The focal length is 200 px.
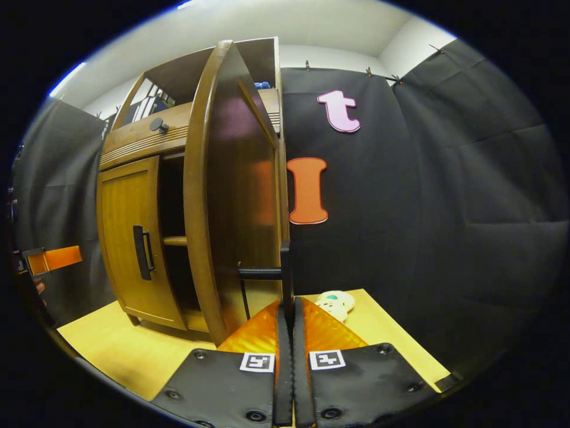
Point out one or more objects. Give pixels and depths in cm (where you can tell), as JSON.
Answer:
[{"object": "table", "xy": [140, 351]}, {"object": "small plush toy", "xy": [335, 302], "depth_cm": 59.6}]

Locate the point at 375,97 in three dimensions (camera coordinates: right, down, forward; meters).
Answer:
(0.504, -0.743, 0.782)

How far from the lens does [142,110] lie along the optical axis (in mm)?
434

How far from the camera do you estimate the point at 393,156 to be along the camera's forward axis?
79.3cm

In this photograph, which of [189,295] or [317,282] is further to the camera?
[317,282]

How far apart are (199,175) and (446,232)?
99.6cm

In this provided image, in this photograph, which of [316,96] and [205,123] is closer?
[205,123]

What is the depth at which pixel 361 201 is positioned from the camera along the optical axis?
2.696 feet

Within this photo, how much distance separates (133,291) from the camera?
389 millimetres

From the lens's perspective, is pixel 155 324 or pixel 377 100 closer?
pixel 155 324

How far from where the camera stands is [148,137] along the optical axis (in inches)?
14.51

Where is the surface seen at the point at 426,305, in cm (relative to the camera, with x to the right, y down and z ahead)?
(77.0, 55.6, 69.8)

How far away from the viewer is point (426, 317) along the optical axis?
2.236 ft

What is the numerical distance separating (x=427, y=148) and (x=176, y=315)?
1269mm

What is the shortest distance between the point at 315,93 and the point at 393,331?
3.944 feet

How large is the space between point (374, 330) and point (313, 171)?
76.0cm

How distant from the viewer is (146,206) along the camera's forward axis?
378mm

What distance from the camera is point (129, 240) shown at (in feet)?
1.249
